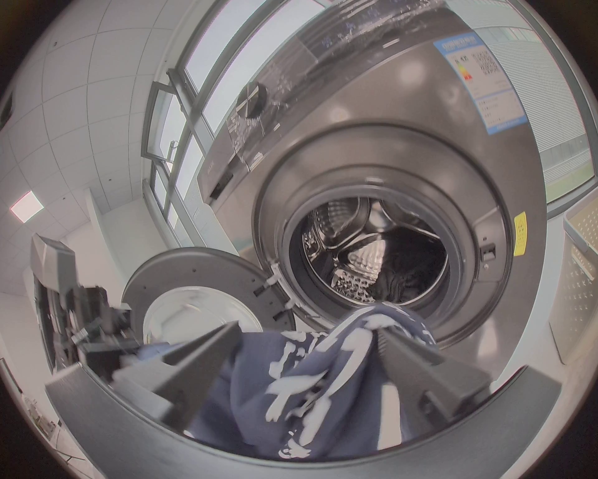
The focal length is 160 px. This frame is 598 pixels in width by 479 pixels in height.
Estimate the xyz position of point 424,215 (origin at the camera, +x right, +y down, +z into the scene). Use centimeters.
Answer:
(14.7, -2.7, 16.0)

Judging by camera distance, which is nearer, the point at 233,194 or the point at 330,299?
the point at 233,194

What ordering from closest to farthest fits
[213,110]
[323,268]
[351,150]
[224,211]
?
[351,150] < [224,211] < [323,268] < [213,110]

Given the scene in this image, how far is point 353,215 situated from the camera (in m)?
0.513

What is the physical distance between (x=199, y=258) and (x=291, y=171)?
25.3 centimetres

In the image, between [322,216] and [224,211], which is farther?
[322,216]

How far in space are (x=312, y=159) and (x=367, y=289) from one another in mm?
401

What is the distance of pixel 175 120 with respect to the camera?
143.3cm

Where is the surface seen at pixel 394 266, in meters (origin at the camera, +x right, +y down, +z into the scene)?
(0.262, 0.076, 0.403)

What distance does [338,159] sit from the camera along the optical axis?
192 millimetres

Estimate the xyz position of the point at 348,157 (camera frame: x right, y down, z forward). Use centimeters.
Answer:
(6.2, -10.1, 18.4)

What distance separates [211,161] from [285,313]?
38.5cm

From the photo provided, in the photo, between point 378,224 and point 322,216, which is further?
point 322,216

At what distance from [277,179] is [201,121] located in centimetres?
175.0

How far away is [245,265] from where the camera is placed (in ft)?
1.121

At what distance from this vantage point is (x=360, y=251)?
56.7cm

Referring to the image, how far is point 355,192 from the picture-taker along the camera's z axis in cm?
19.4

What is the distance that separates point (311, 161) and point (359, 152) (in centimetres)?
6.6

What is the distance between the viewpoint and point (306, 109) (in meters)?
0.169

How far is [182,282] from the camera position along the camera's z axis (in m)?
0.290

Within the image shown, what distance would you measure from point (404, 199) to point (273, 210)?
0.706ft

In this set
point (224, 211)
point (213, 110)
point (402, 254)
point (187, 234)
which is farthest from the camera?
point (187, 234)

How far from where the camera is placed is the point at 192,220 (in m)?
2.417
